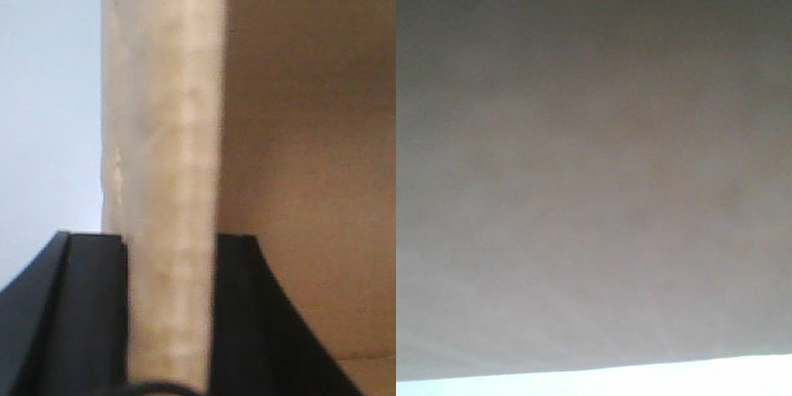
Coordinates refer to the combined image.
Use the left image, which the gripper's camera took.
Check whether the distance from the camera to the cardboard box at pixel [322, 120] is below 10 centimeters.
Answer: no
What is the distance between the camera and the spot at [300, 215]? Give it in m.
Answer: about 0.333 meters
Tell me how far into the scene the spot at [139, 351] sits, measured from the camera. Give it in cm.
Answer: about 8.7 centimeters
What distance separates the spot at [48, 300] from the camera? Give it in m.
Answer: about 0.089 meters
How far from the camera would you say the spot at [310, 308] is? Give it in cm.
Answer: about 34.6 centimeters
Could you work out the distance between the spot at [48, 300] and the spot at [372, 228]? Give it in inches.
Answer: about 10.7 inches
